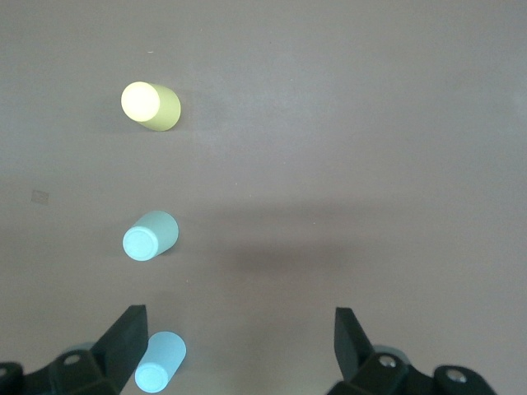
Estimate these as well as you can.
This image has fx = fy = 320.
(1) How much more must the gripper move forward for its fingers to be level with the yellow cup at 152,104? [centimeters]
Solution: roughly 31.2 cm
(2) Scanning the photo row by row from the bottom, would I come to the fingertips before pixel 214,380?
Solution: no
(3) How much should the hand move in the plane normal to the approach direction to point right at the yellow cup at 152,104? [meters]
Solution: left 0.148 m; up 0.159 m
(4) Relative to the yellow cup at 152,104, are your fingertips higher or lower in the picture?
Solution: lower
